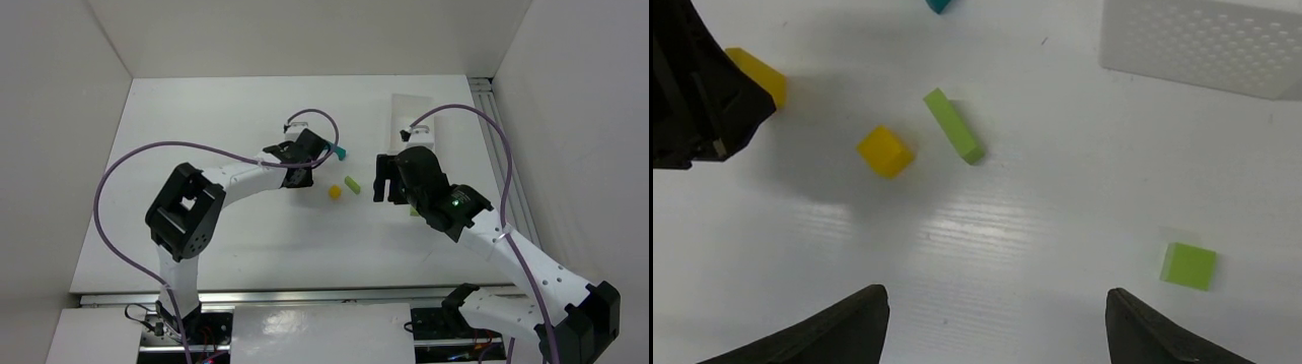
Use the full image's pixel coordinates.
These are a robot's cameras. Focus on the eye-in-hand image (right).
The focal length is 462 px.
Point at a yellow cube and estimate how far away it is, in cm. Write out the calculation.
Pixel: (883, 152)
Opposite edges: (867, 135), (902, 170)
Size in pixels = sqrt((902 - 867)^2 + (170 - 135)^2) = 49 px
Physical size: about 3.3 cm
Distance from the camera = focal length * physical size / size in pixels = 462 * 3.3 / 49 = 31.1 cm
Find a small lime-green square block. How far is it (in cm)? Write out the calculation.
Pixel: (1189, 266)
Opposite edges: (1184, 286), (1194, 247)
Size in pixels = sqrt((1194 - 1184)^2 + (286 - 247)^2) = 40 px
Physical size: about 2.4 cm
Distance from the camera = focal length * physical size / size in pixels = 462 * 2.4 / 40 = 27.7 cm
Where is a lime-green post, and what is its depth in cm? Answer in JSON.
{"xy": [953, 125], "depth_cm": 30.6}
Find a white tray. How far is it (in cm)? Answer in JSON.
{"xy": [1225, 32], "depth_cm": 23.5}
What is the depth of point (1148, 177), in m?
0.309
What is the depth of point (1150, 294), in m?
0.306
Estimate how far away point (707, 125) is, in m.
0.243
